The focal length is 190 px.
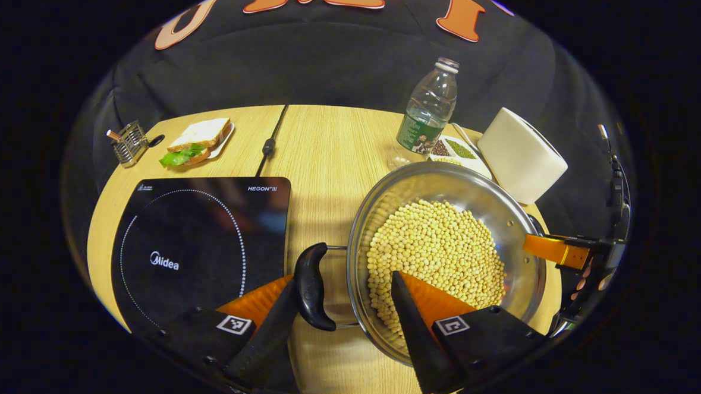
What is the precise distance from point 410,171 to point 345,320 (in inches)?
8.06

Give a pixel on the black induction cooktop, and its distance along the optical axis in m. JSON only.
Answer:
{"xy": [196, 246], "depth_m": 0.140}

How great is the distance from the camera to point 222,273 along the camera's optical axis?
133 mm

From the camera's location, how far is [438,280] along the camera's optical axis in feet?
0.628

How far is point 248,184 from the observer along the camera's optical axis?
0.205 metres

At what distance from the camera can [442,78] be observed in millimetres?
180

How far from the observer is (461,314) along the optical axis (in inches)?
2.81

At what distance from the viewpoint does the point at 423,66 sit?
0.342 m

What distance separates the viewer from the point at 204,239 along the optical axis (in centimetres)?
14.8

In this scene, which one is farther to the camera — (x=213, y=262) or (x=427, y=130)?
(x=427, y=130)

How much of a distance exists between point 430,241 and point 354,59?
464mm

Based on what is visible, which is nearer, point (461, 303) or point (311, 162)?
point (461, 303)

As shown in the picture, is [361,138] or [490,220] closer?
[490,220]

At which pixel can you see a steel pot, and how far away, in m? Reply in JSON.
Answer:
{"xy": [499, 217], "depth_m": 0.225}

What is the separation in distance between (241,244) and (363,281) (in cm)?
13.1

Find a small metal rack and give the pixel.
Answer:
[129, 142]

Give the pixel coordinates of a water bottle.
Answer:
(431, 113)

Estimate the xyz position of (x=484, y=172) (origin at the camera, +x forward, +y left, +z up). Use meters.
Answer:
(0.323, -0.287, 0.059)

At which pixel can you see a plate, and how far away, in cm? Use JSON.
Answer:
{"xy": [222, 142], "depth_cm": 29.3}

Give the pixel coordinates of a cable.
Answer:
(269, 148)

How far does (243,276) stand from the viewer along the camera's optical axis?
0.447 feet

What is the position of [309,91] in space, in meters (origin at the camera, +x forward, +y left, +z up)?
(0.417, 0.106, 0.318)

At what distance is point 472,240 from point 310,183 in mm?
264
